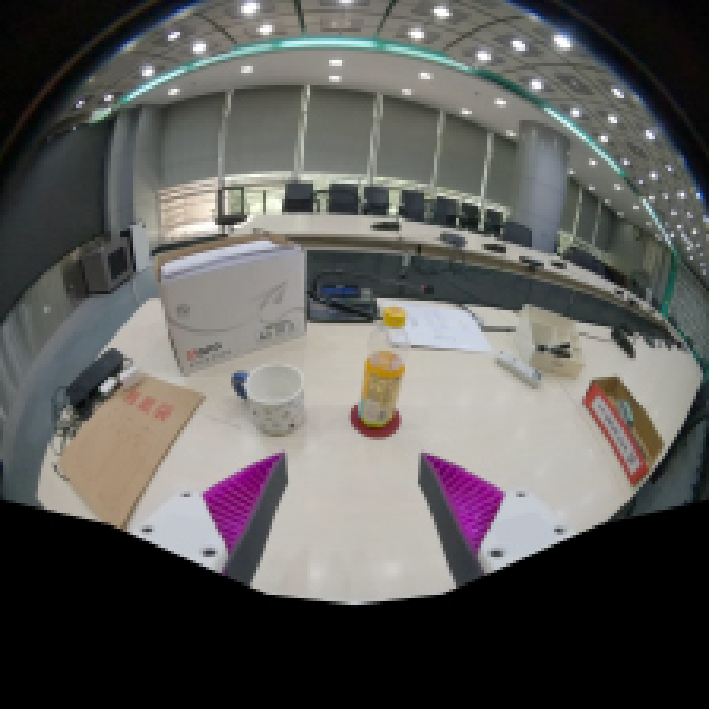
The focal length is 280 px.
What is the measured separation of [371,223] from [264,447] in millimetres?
2157

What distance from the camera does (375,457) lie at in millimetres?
423

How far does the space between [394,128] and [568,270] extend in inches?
163.46

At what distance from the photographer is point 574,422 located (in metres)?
0.496

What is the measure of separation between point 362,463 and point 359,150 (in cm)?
541.5

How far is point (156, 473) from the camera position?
330mm

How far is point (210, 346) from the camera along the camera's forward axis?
526 mm

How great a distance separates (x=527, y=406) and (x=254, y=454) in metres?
0.571

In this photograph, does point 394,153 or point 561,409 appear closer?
point 561,409

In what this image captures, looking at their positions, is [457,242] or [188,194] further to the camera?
[188,194]

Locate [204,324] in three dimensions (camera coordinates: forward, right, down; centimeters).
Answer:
(49.1, -30.0, -5.8)

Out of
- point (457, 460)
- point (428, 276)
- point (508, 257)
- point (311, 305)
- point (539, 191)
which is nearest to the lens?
point (457, 460)

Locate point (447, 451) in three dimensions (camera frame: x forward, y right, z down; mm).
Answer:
(440, 161, 169)

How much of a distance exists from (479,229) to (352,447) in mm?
6391

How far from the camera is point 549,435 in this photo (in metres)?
0.467

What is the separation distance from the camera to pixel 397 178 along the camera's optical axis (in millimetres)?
4607

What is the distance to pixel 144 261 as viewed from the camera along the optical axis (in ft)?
10.057

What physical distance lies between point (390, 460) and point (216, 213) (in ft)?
17.056

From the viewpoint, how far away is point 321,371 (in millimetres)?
580

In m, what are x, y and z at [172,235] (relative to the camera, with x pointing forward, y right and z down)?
(4.041, -3.473, -2.243)

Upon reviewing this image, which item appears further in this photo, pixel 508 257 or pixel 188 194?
pixel 188 194

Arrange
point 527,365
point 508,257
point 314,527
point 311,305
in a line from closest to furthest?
point 314,527 < point 527,365 < point 311,305 < point 508,257

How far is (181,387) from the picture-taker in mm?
488
